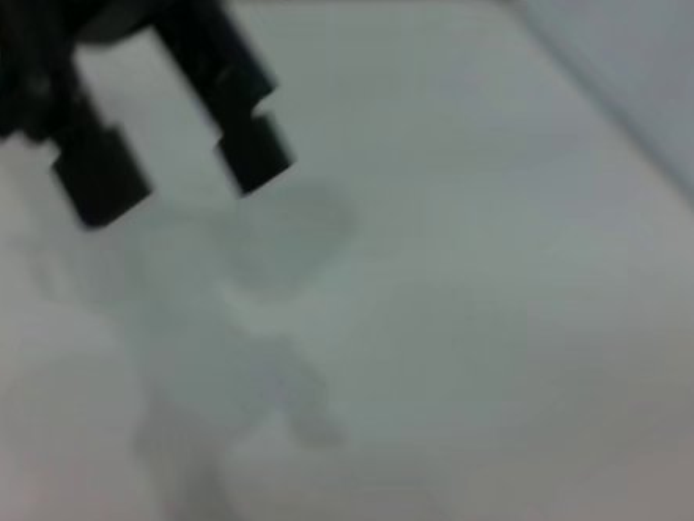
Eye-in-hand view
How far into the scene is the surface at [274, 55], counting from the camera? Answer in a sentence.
The depth of the surface at [274, 55] is 64.2 centimetres.
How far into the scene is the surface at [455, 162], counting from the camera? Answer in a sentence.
The depth of the surface at [455, 162] is 58.6 centimetres.
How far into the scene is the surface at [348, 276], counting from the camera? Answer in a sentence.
The depth of the surface at [348, 276] is 49.0 centimetres.
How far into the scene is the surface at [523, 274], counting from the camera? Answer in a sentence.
The depth of the surface at [523, 274] is 51.8 centimetres.
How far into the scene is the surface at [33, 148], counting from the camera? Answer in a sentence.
The depth of the surface at [33, 148] is 52.1 centimetres.
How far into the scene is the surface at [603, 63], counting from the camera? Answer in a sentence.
The depth of the surface at [603, 63] is 65.9 centimetres.
